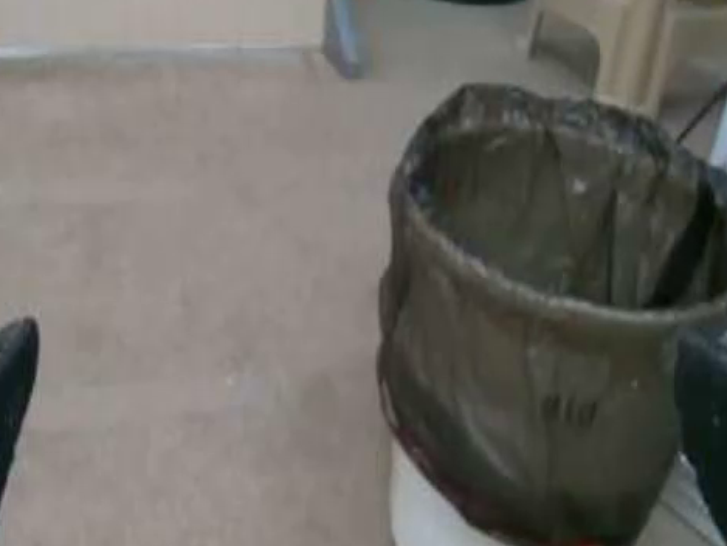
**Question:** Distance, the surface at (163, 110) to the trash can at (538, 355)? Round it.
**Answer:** about 94 cm

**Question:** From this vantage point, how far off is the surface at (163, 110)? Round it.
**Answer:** about 128 cm

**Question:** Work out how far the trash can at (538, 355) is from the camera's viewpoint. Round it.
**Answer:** about 49 cm

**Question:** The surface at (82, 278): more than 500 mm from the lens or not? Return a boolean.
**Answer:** true

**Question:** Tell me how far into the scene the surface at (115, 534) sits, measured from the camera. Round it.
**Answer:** about 62 cm

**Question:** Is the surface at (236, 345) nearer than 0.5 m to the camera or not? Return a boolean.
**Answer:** false

